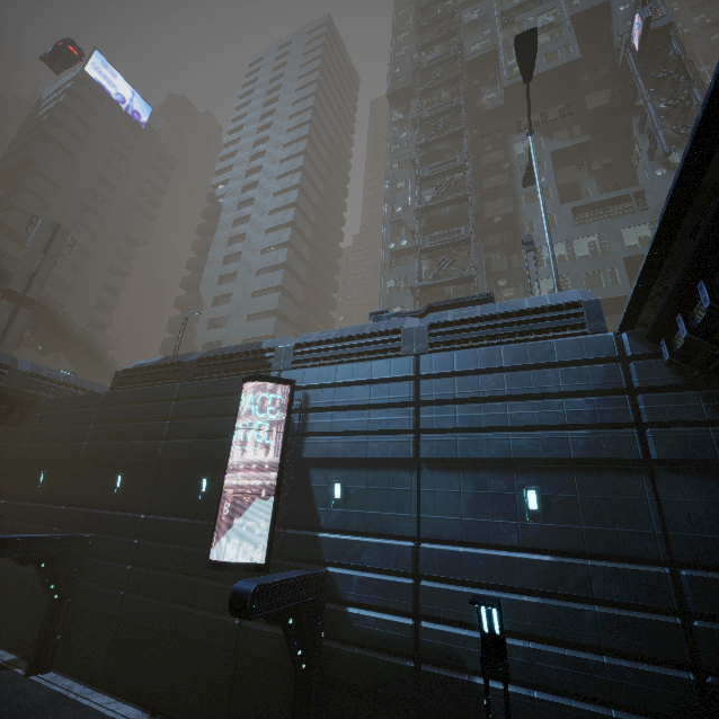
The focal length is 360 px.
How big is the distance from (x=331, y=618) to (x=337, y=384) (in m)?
7.41

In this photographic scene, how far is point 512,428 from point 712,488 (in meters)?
4.48

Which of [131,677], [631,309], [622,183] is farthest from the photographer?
[622,183]

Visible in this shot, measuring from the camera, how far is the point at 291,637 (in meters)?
9.65

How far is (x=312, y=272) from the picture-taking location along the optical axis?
47378mm

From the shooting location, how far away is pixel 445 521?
1059 centimetres

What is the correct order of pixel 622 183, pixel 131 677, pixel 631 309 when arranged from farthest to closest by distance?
1. pixel 622 183
2. pixel 131 677
3. pixel 631 309

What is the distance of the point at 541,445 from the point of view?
33.1 ft

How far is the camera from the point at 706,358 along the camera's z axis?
8.14 m

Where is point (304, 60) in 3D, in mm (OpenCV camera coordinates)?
(-8570, -47058, 56723)

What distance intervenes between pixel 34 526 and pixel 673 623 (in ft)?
83.9

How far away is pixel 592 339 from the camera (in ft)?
34.7

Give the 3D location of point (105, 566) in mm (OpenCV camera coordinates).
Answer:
(-10712, 8723, 15216)

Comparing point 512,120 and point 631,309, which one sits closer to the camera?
point 631,309

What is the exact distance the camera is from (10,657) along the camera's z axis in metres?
15.4

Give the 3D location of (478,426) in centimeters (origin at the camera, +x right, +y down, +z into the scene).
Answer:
(364, 205, 1101)

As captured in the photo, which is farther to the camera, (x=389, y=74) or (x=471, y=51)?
(x=389, y=74)

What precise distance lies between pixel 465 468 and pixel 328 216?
47094mm

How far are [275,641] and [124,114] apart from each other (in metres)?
75.9

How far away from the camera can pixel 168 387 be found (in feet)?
58.9

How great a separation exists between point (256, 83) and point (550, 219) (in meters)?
57.9

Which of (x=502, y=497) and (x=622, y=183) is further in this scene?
(x=622, y=183)

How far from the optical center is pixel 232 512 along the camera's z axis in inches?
544
